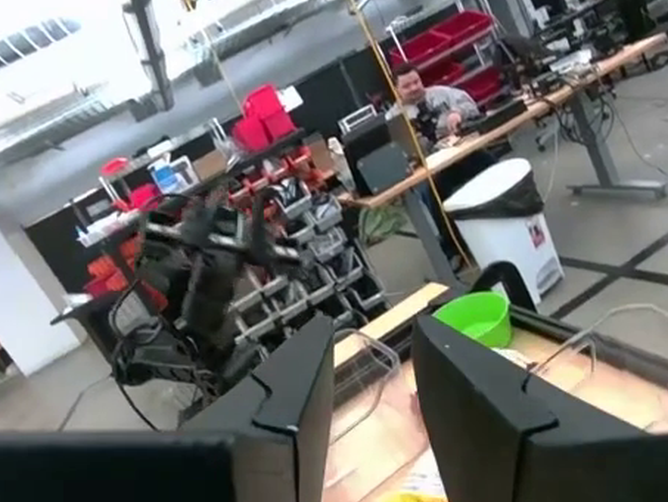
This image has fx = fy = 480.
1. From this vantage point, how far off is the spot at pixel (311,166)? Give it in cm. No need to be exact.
267 cm
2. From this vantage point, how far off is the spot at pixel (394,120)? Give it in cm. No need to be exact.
247 cm
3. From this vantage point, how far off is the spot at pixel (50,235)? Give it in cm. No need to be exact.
395 cm
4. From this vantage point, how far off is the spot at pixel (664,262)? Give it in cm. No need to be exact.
213 cm
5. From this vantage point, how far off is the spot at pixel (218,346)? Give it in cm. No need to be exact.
62 cm
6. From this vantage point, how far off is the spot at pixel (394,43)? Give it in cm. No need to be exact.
504 cm
